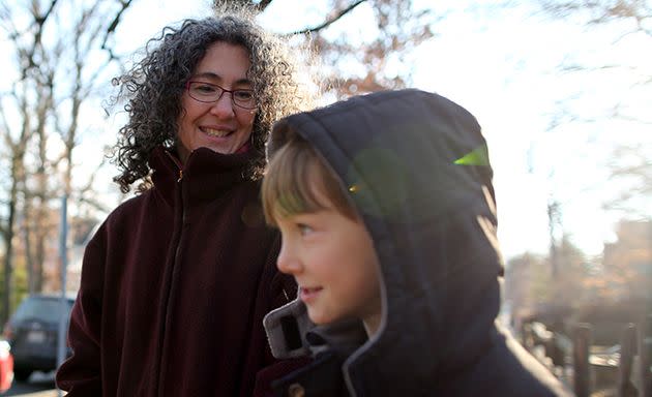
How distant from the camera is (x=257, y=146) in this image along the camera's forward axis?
7.44ft

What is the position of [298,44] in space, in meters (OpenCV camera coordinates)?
(-0.10, -0.57, 2.78)

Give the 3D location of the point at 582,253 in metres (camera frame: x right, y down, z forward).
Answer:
(14.63, 3.16, 42.53)

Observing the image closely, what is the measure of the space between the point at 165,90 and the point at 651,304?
13858mm

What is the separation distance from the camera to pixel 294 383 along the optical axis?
143 centimetres

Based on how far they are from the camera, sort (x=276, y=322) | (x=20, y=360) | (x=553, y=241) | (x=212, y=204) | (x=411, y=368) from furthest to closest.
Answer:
(x=553, y=241), (x=20, y=360), (x=212, y=204), (x=276, y=322), (x=411, y=368)

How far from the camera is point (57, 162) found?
1814 cm

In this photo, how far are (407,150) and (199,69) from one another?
3.58 feet

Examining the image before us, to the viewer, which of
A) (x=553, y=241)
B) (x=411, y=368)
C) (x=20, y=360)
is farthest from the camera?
(x=553, y=241)

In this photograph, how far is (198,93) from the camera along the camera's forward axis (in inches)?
88.6

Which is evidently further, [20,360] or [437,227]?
[20,360]

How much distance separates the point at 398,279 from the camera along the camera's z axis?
1.30 meters

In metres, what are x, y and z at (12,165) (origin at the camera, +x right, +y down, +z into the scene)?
(-8.31, -0.87, 19.77)

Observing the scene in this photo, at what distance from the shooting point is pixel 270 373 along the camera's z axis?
1849mm

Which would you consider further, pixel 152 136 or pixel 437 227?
pixel 152 136

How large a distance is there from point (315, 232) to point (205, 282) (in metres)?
0.68

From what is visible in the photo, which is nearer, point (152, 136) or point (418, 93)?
point (418, 93)

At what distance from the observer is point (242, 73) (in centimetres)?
226

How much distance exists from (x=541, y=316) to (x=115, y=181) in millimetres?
17118

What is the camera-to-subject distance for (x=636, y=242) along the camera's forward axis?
29.9 meters

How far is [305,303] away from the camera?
1.57 m

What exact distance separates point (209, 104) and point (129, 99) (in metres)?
0.45

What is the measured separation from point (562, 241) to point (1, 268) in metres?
27.4
